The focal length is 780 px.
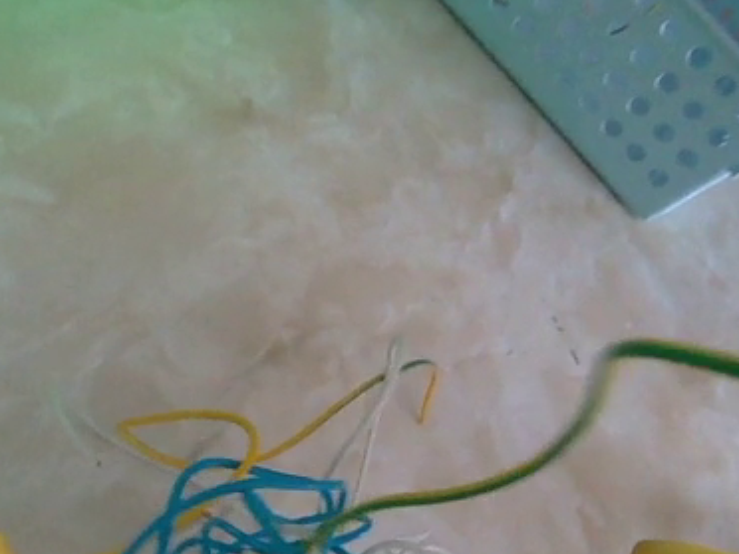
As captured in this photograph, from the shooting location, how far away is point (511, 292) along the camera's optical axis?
0.302m

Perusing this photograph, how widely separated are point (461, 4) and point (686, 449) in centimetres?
21.5

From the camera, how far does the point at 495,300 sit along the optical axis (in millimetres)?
295

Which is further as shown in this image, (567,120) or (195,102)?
(567,120)

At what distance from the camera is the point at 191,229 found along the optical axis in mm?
238

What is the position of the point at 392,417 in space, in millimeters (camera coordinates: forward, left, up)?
(245, -7, -44)

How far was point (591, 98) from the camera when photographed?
35.0cm

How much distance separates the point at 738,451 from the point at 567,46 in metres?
0.184

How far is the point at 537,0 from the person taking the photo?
34.1 cm

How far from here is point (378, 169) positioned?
0.295 metres

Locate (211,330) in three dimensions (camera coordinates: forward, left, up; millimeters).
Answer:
(225, 46, -16)

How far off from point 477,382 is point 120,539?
0.436 feet

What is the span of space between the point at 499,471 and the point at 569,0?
198 mm

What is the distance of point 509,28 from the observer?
35.5cm

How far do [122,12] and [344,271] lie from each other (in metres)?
0.117

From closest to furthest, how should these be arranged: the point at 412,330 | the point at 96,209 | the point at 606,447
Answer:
the point at 96,209 → the point at 412,330 → the point at 606,447

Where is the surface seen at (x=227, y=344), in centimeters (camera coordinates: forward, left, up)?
(22.6, 4.1, -2.0)

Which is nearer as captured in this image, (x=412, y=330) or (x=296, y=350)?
(x=296, y=350)

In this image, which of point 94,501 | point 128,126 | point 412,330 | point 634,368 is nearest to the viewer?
point 94,501

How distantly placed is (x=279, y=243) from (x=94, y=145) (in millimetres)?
65

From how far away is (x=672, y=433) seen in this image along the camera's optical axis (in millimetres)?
313

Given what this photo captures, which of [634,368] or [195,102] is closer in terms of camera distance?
[195,102]

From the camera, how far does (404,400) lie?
251mm
